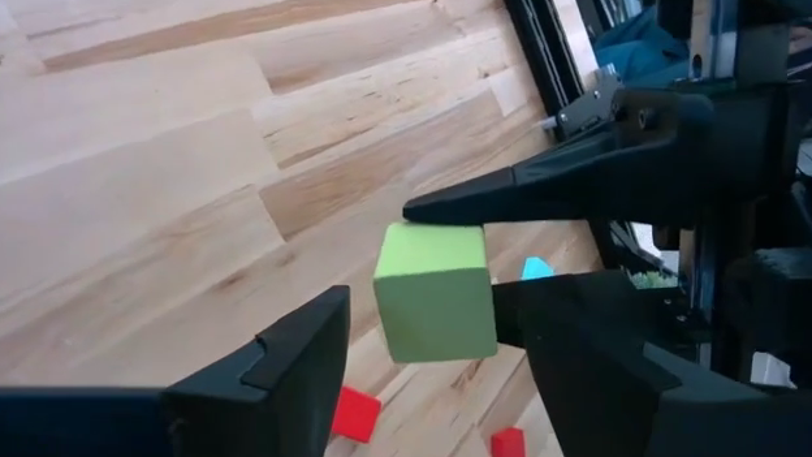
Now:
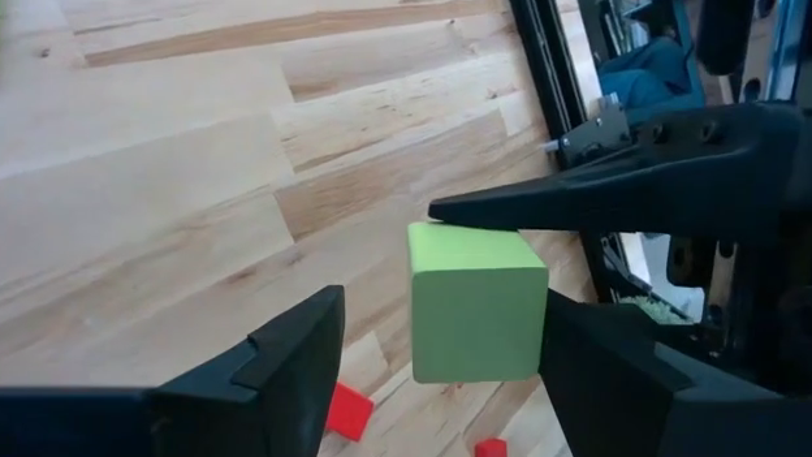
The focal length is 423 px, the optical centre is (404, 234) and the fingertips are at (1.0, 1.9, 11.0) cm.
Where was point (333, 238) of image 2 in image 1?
[327, 235]
